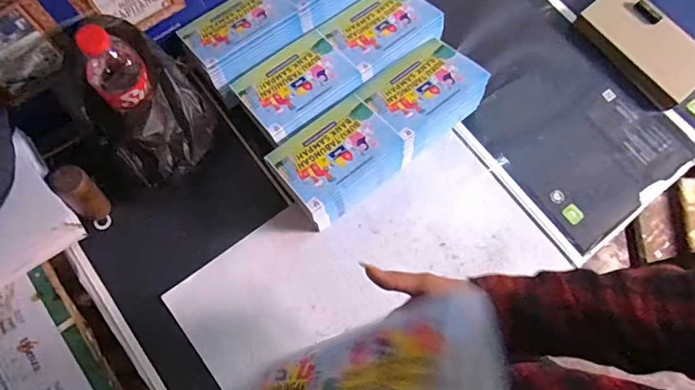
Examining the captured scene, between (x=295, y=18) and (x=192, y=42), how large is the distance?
0.151 m

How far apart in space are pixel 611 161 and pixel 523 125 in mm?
143

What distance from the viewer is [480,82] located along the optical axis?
612 mm

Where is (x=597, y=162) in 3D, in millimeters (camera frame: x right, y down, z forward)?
(381, -49, 695)

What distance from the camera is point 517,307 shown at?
1.355 feet

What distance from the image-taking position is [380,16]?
0.660 m

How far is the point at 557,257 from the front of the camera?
647 mm

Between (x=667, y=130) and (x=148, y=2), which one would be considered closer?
(x=148, y=2)

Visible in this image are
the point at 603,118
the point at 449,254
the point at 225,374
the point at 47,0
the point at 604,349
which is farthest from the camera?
the point at 603,118

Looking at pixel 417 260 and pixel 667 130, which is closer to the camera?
pixel 417 260

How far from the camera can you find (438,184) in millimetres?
672

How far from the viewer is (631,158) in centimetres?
69.9

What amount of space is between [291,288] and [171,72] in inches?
12.85

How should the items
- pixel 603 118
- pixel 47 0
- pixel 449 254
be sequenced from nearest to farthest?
pixel 47 0 < pixel 449 254 < pixel 603 118

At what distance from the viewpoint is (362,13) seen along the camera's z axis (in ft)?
2.191

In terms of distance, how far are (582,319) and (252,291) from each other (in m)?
0.397

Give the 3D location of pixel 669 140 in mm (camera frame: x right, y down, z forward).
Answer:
(499, -85, 710)

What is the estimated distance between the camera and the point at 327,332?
2.003 feet

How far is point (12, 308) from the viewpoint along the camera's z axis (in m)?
0.557

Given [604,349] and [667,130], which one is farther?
[667,130]

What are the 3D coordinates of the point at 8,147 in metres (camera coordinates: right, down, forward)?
(-0.394, -0.055, 0.507)

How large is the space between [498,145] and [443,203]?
13.1 centimetres

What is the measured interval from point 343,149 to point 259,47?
7.78 inches
